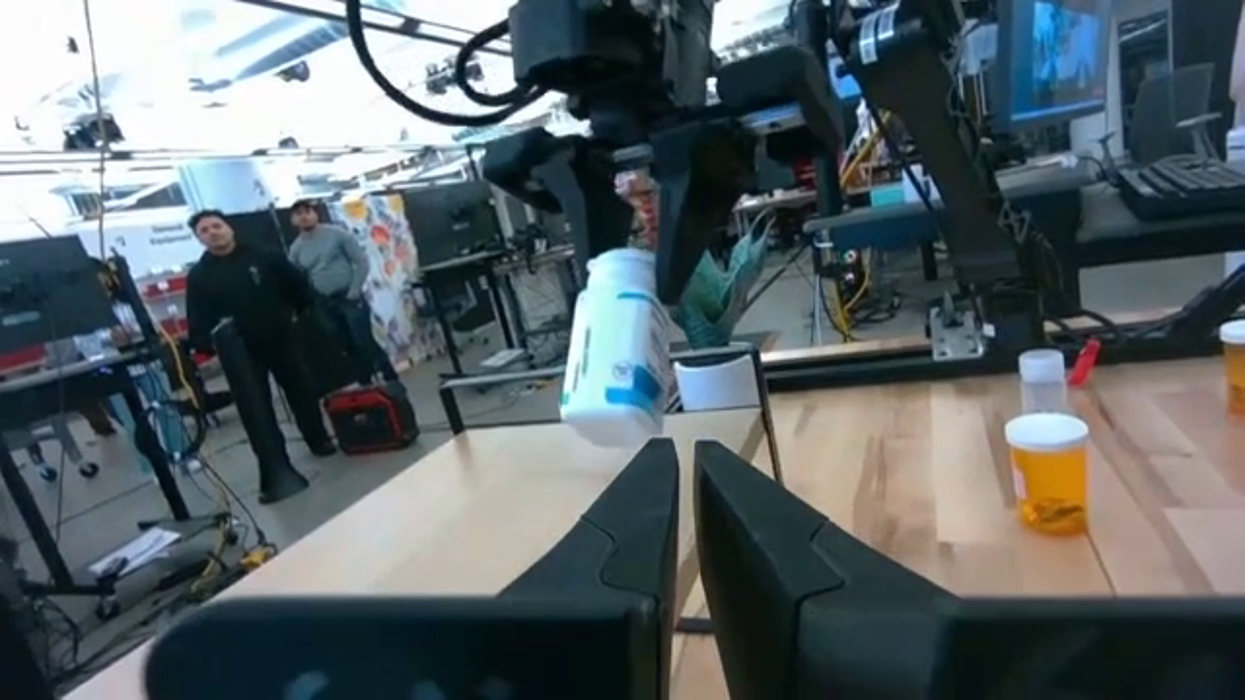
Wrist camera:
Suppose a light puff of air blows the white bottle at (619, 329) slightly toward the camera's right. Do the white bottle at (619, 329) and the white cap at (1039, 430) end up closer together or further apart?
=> closer together
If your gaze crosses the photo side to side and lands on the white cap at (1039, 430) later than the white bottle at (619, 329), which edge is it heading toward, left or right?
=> right
